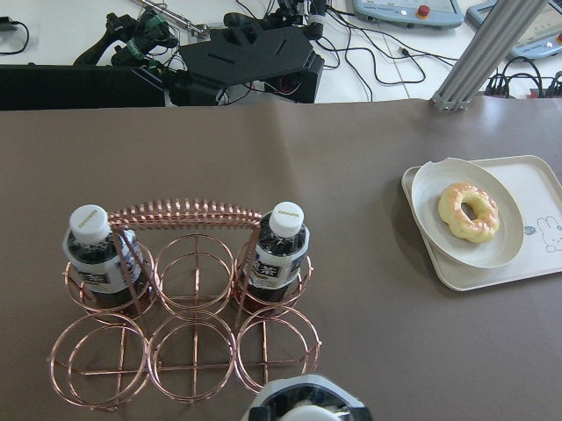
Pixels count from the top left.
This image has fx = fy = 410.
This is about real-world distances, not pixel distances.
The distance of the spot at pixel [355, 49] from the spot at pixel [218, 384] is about 0.833 m.
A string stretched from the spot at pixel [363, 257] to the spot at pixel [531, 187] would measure 0.364 m.
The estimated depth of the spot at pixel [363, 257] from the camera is 0.610 m.
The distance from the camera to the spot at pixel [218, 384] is 0.488 m.
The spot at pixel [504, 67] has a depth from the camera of 0.978 m.
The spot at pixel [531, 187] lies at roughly 0.730 m from the camera.
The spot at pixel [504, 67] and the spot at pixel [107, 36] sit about 0.891 m from each other.
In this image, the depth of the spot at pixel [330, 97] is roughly 0.905 m.
